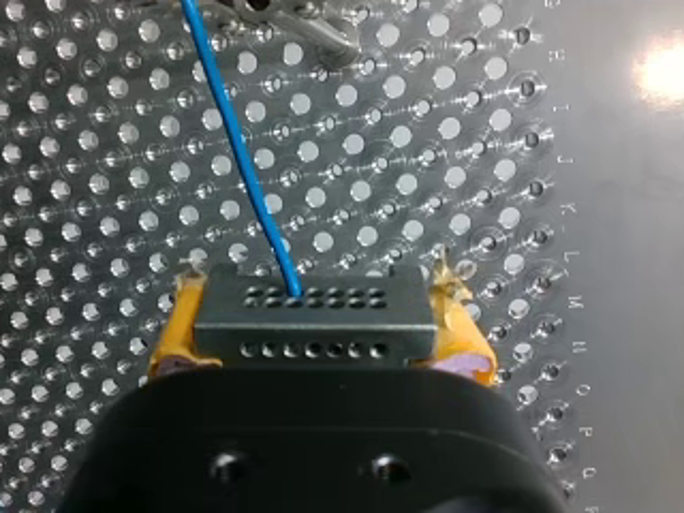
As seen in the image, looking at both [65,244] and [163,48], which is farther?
[65,244]

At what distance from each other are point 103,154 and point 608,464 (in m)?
0.27

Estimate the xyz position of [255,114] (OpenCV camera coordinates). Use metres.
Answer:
(-0.038, -0.062, 0.279)

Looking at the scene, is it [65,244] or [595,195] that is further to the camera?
[65,244]

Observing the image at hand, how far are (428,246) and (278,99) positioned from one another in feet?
0.30

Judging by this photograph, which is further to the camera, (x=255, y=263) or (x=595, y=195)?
(x=255, y=263)

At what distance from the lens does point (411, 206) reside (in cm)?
27.9

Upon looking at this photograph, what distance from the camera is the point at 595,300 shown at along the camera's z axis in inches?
10.94

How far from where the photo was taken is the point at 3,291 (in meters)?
0.32

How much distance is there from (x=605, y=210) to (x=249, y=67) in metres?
0.16

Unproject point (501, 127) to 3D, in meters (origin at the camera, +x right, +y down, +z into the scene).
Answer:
(0.065, -0.053, 0.267)

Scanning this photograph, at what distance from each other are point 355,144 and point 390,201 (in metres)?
0.03

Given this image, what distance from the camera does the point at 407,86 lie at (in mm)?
268

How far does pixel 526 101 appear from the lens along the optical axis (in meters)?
0.26

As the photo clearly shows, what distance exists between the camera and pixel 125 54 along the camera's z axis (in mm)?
281

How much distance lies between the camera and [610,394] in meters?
0.29

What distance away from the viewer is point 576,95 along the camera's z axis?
0.26 metres

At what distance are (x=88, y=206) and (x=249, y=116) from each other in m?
0.09

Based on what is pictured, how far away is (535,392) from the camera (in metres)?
0.29

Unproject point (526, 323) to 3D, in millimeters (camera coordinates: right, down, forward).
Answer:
(81, 29, 284)

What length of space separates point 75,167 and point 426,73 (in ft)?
0.54
